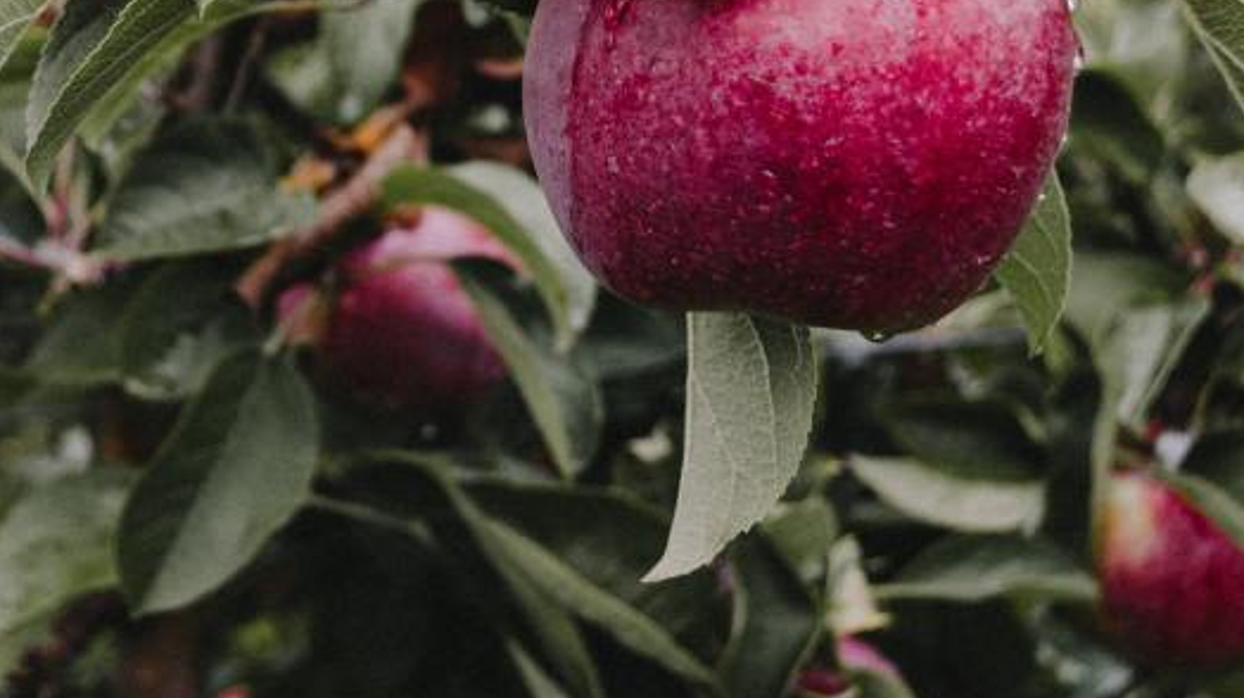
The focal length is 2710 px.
Prompt: Along the viewing direction, how far away is the ripe red apple located at column 808, row 108?
a. 38 centimeters
b. 72 centimeters
Response: a

